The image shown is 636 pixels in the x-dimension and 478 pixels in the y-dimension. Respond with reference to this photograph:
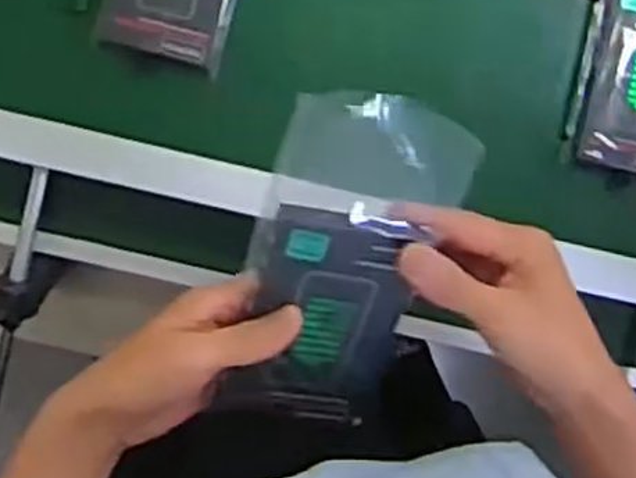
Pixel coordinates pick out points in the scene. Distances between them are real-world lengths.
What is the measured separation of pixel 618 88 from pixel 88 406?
0.445m

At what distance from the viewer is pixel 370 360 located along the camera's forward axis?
545 millimetres

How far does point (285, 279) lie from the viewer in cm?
49.4

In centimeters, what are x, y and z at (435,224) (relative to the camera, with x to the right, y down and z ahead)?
(5.9, -0.7, 49.6)

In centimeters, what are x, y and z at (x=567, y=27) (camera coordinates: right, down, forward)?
(18.0, -15.3, 71.8)

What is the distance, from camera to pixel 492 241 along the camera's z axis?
0.495m

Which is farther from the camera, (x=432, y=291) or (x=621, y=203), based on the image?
(x=621, y=203)

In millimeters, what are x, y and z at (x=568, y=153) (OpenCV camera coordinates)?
(182, -62, 720)

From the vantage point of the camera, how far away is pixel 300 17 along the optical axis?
72.5 centimetres

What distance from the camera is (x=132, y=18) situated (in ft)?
2.270

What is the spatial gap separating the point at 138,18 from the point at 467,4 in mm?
237

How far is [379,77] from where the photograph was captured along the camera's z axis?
73.5cm

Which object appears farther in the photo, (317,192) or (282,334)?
(317,192)

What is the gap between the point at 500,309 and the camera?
476 mm

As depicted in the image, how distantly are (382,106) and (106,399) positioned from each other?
0.636 feet

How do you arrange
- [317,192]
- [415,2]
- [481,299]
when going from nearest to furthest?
[481,299] < [317,192] < [415,2]

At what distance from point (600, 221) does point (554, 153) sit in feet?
0.196

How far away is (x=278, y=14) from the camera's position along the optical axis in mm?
721

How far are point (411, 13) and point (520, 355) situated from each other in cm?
33.7

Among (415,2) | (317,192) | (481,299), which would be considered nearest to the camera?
(481,299)

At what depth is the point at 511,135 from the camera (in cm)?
73.1

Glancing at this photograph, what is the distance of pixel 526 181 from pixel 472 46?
4.18 inches

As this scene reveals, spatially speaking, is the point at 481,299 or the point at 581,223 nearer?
the point at 481,299
